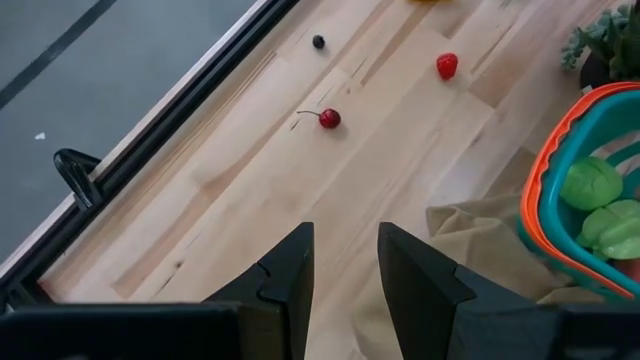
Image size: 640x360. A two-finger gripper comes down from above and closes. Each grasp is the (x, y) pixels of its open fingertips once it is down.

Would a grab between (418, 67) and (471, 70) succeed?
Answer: Yes

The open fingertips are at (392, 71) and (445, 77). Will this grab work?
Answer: No

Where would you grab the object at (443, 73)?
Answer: [[426, 60], [463, 77]]

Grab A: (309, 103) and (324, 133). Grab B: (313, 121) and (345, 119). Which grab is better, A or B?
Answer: B

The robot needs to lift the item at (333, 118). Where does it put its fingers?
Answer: [[309, 122], [349, 119]]

